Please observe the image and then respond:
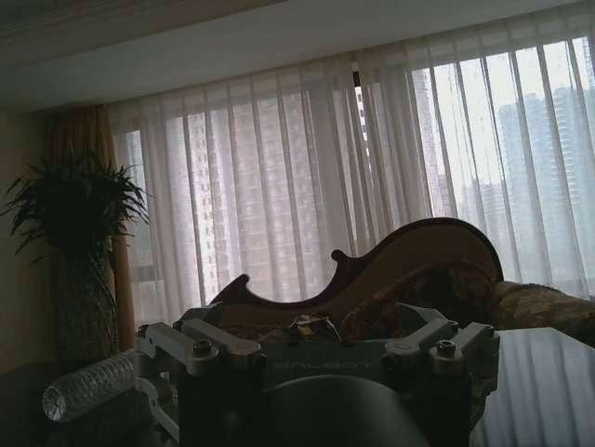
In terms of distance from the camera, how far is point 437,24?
2.25 metres

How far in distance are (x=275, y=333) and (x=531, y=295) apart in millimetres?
1081

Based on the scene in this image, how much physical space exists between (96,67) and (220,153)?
0.95 m

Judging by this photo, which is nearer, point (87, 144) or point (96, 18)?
point (96, 18)

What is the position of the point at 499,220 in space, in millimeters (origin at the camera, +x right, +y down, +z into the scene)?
(1354, -36, 2369)

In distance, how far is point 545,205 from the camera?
7.572ft

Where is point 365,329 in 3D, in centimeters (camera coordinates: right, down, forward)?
(32.5, 46.3, 162.5)

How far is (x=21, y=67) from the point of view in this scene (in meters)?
2.08

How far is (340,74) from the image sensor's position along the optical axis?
2.61 m

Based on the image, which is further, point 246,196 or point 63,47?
point 246,196

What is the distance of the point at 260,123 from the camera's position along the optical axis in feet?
8.84

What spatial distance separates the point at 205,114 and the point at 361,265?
1701 millimetres

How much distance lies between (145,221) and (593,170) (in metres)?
3.09

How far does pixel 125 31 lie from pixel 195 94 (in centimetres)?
87.6

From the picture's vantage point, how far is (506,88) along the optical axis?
240.1 centimetres

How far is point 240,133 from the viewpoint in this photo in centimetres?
271.9

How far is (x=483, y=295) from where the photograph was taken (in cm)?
153.8

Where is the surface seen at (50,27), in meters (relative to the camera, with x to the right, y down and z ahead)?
(-1.360, -1.111, 2.018)

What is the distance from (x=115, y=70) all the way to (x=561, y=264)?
3.06 m

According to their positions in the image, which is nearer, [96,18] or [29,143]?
[96,18]

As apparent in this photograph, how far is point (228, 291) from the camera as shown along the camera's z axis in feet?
6.83
